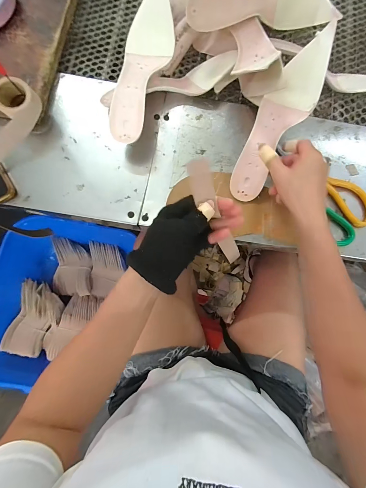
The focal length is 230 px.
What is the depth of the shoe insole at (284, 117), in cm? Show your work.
Endpoints: (336, 23), (230, 190)
True span ≈ 29.5 cm
Span in pixels = √((336 − 230)² + (190 − 23)²) = 198 px
Distance from the camera = focal length × true span / span in pixels = 230 × 29.5 / 198 = 34.3 cm
